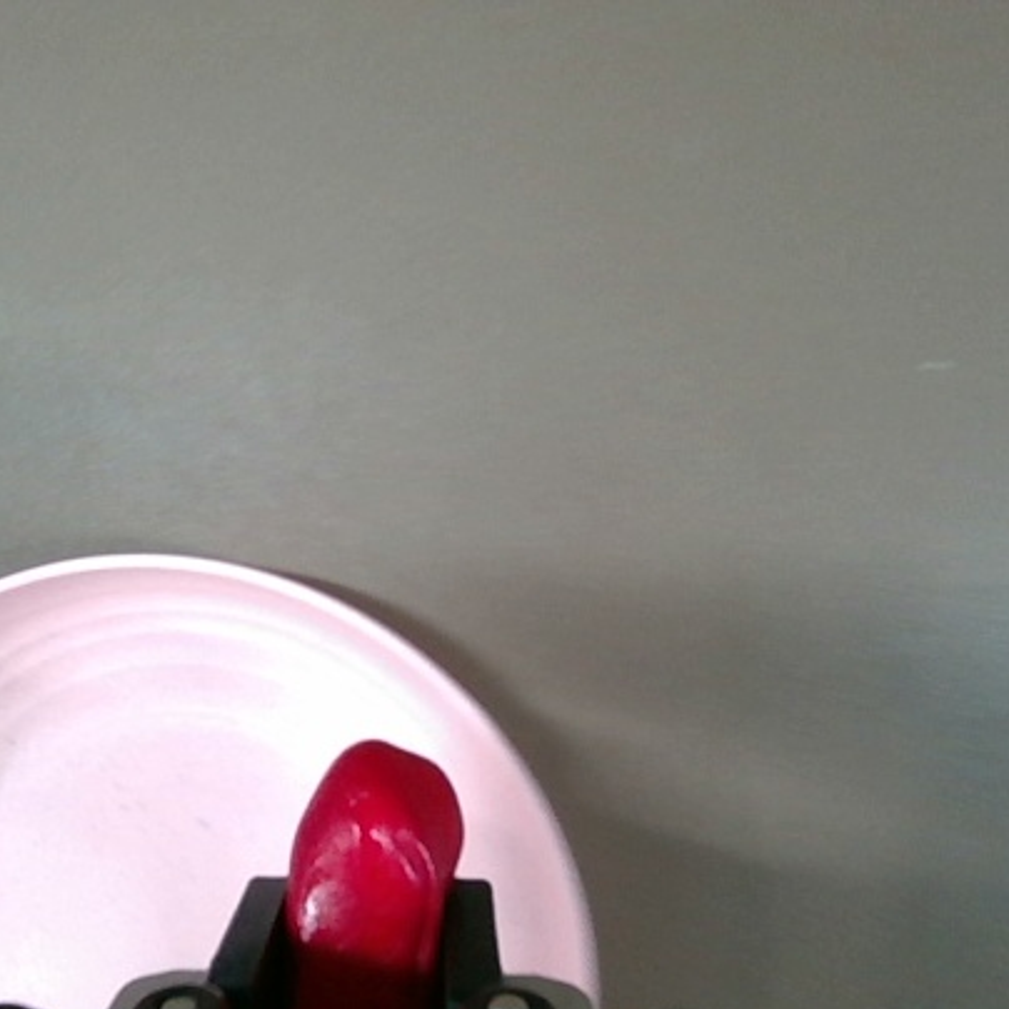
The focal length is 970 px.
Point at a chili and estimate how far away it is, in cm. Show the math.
Location: (368, 865)
Edge pixels: (287, 965), (436, 981)
Size in the image = √((436 - 287)² + (981 - 965)²) = 150 px
Real size ≈ 2.1 cm
Depth = focal length × real size / size in the image = 970 × 2.1 / 150 = 13.6 cm
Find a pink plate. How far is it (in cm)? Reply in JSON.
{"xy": [18, 800], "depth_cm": 24.1}
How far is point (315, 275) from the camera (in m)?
0.231
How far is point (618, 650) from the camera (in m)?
0.230
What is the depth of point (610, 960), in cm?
23.5
